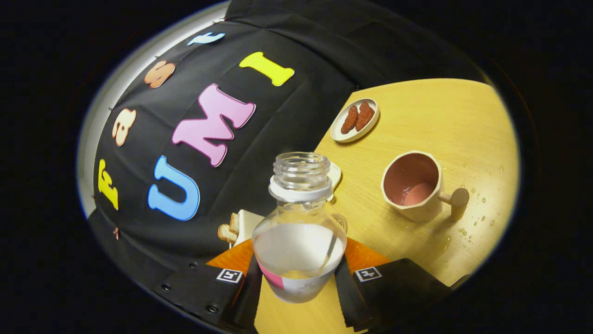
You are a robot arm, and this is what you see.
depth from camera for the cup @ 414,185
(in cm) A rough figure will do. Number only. 20
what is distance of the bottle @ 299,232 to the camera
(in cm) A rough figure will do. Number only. 8
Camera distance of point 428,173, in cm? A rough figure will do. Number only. 16
